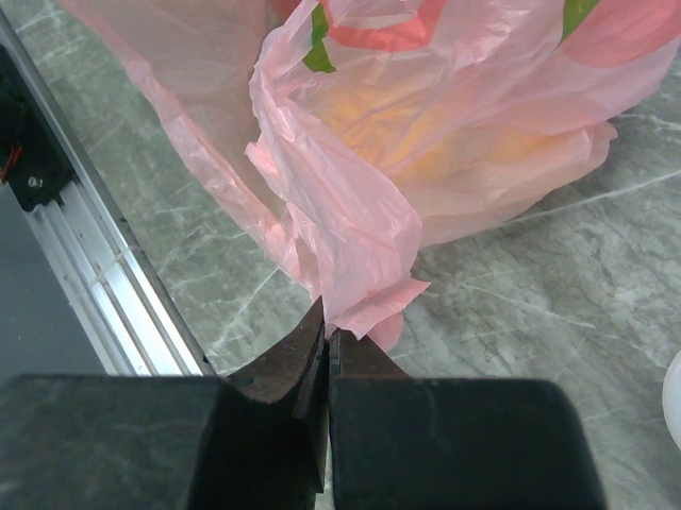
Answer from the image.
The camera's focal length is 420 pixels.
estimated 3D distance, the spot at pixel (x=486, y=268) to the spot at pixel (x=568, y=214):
6.7cm
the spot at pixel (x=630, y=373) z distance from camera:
27.3cm
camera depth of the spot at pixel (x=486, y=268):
30.3cm
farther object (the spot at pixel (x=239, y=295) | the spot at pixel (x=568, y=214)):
the spot at pixel (x=239, y=295)
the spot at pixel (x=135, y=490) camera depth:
2.9cm
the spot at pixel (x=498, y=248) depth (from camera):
30.1cm
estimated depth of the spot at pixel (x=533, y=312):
29.2cm
